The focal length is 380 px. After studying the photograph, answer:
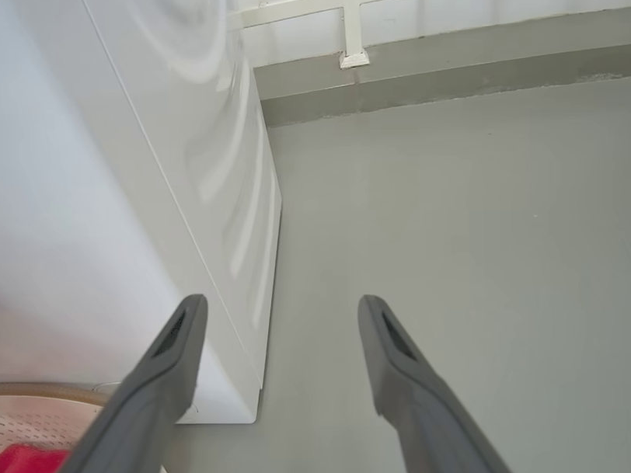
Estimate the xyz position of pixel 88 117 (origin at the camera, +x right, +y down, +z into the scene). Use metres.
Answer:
(-0.109, -0.058, 0.172)

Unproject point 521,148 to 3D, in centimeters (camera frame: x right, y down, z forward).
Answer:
(37.9, -16.3, 75.5)

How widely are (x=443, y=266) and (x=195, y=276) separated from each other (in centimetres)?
39.8

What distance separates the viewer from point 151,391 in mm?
68

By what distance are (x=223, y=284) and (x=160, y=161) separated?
0.140 meters

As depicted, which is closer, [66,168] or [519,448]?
[66,168]

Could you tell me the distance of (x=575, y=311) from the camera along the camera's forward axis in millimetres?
491

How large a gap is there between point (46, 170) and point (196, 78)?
177mm

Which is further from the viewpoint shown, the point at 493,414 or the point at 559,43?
the point at 559,43

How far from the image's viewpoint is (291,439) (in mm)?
414

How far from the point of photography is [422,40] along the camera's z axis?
1.039 m

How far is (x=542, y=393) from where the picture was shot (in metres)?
0.423

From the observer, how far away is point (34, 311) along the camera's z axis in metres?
0.264

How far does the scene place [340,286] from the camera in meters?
0.566

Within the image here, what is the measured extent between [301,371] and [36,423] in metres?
0.294

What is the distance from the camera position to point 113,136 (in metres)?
0.192

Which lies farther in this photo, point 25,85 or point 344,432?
point 344,432

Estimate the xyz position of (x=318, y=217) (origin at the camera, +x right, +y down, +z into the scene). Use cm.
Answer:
(0.4, -3.5, 69.0)

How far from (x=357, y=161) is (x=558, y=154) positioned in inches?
13.95

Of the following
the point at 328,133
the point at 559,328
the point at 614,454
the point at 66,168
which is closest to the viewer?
the point at 66,168

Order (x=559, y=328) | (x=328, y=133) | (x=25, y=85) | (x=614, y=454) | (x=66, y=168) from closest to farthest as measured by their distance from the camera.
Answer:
(x=25, y=85) → (x=66, y=168) → (x=614, y=454) → (x=559, y=328) → (x=328, y=133)

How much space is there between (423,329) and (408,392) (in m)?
0.450

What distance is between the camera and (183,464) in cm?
40.4
